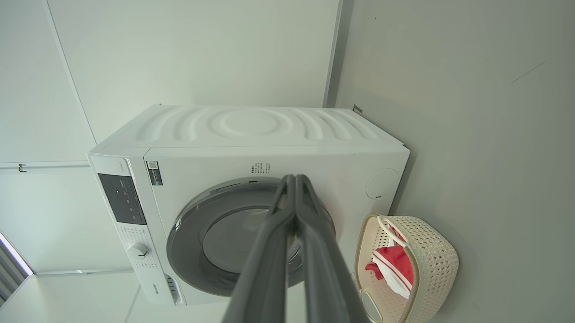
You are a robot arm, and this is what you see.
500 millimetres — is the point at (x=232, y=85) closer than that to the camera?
no
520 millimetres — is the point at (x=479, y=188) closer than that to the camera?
yes
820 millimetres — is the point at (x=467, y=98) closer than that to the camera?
yes
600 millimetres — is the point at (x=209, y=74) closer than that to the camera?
no
